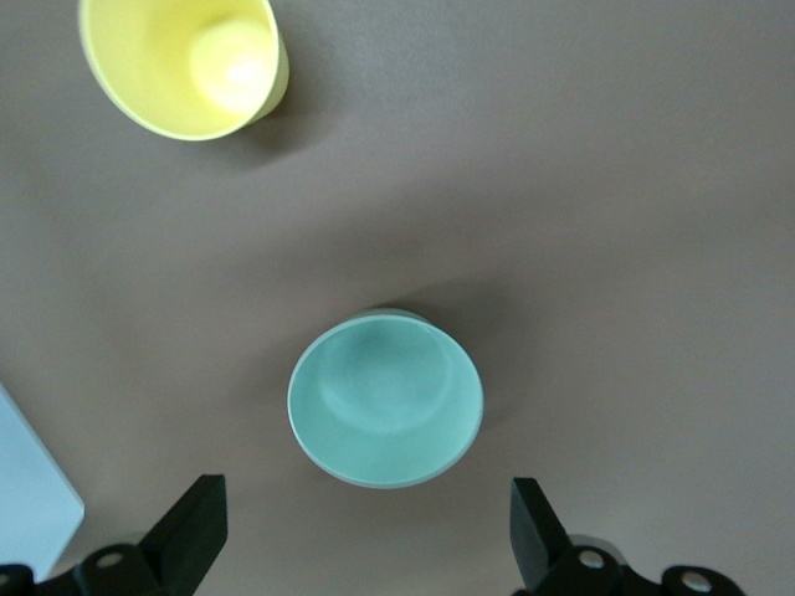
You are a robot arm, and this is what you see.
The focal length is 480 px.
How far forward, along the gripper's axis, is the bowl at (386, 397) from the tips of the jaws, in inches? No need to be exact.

7 inches.

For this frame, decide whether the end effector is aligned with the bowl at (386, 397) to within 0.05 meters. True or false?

true

